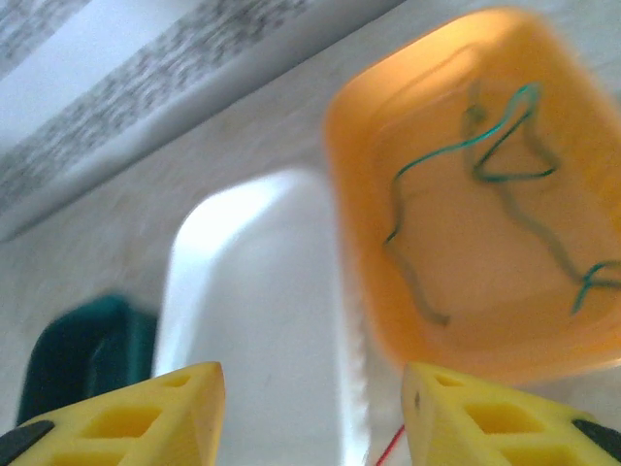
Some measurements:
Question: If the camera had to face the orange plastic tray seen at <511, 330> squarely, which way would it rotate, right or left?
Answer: right

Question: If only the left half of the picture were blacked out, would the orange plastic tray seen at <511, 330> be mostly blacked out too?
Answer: no

